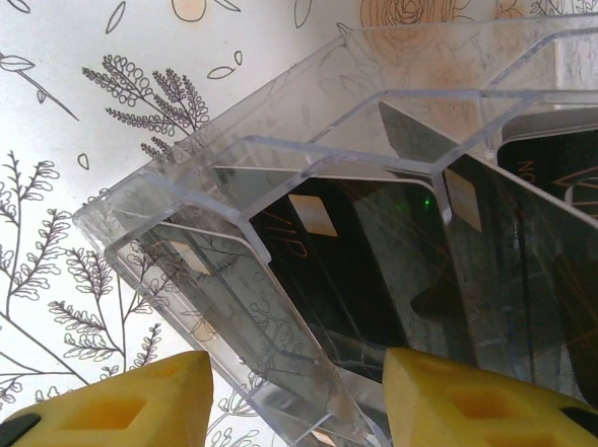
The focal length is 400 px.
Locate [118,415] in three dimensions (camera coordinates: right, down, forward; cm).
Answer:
(-3.3, 3.5, 7.2)

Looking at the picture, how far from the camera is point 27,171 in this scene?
9.4 centimetres

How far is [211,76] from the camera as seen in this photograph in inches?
4.29

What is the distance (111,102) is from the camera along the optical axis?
0.323ft

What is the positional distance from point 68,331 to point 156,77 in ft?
0.252

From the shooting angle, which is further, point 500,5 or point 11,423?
point 500,5

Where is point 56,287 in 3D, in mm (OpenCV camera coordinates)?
(-67, 18, 108)

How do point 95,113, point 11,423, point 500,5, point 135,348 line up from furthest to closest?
1. point 500,5
2. point 135,348
3. point 95,113
4. point 11,423

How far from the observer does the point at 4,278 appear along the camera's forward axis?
10.0cm

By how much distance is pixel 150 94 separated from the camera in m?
0.103

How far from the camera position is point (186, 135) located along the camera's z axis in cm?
11.1

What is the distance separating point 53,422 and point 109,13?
8.7cm

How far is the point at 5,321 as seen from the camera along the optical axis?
104mm

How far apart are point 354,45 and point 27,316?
0.123 m

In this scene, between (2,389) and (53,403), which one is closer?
(53,403)

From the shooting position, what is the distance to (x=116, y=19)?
93 millimetres
